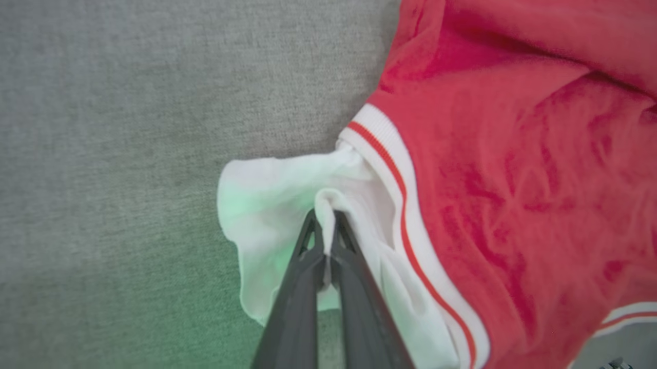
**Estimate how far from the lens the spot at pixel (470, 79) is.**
112mm

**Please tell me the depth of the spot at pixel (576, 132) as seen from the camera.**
129mm

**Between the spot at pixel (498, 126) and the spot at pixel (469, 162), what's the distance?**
22mm

